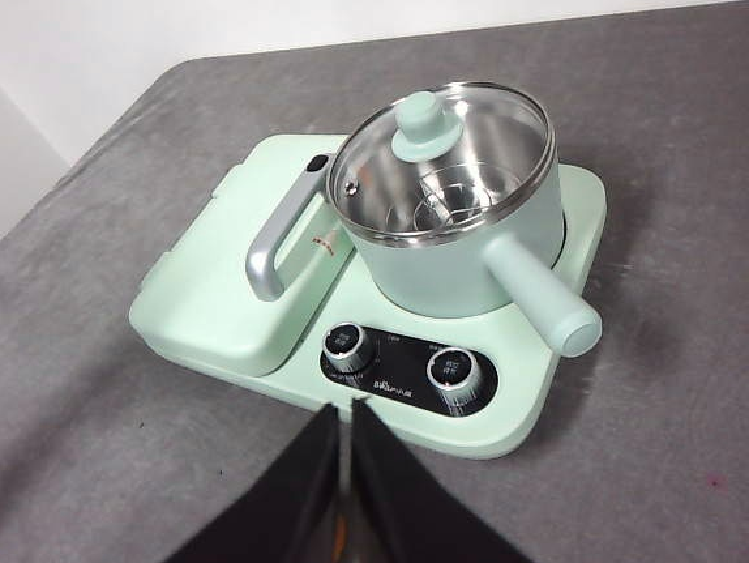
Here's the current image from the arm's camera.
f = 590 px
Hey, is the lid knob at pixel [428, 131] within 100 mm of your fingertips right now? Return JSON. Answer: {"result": false}
